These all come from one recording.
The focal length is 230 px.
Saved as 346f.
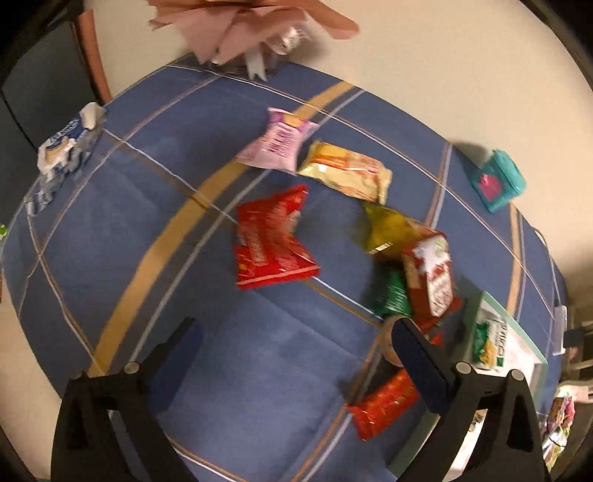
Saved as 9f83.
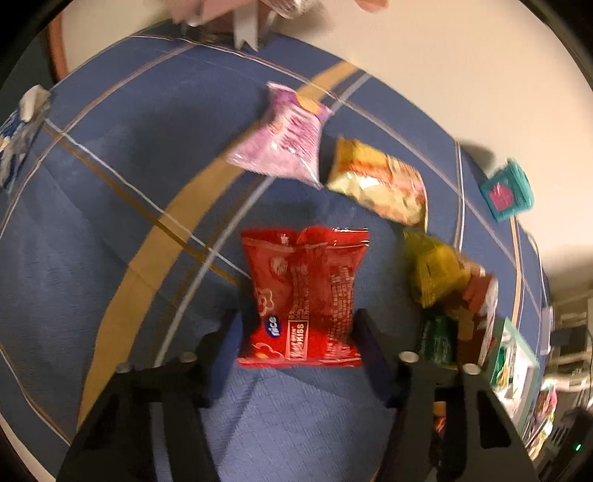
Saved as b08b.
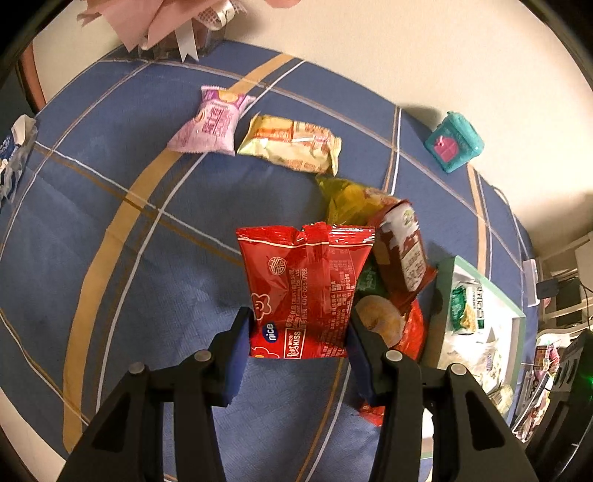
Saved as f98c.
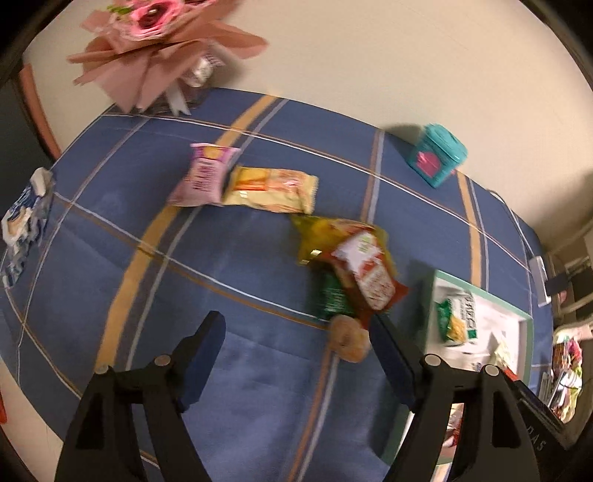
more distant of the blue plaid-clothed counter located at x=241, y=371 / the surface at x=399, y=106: the surface at x=399, y=106
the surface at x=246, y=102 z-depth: 14.2 inches
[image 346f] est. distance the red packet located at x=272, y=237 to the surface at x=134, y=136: 11.3 inches
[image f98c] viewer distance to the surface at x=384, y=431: 6.8 inches
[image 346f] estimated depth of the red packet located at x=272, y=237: 6.8 inches
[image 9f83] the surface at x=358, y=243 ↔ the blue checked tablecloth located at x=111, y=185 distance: 7.0 inches
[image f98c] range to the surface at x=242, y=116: 13.3 inches
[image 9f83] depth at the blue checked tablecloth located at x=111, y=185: 4.9 inches
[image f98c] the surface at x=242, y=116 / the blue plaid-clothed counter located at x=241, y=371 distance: 15.1 inches
